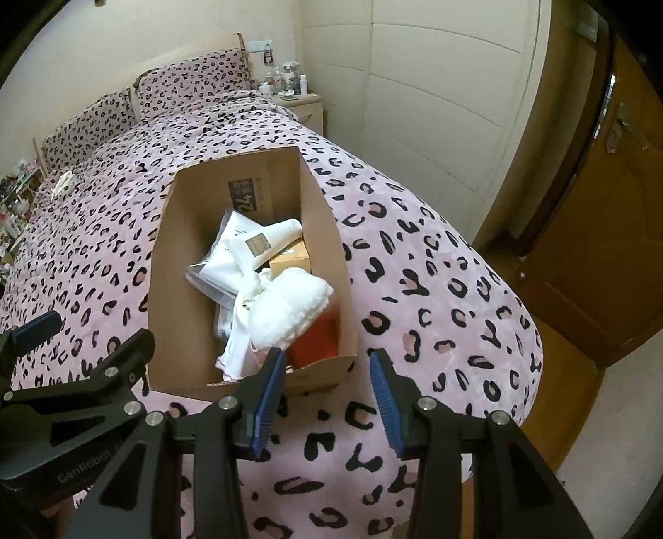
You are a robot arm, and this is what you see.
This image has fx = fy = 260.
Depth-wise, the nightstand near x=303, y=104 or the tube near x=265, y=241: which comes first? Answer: the tube
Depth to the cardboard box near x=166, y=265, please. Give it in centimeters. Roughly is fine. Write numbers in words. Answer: twenty centimetres
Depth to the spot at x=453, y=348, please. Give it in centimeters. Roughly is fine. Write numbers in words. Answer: thirty-one centimetres
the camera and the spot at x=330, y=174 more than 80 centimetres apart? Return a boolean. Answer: false
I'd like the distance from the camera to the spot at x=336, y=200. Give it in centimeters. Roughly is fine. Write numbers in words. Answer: forty-five centimetres
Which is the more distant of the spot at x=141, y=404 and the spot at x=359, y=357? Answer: the spot at x=359, y=357
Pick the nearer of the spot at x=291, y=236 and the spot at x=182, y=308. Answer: the spot at x=182, y=308
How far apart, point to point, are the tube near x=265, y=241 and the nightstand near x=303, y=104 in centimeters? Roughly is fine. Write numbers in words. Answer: one hundred fifty-seven centimetres
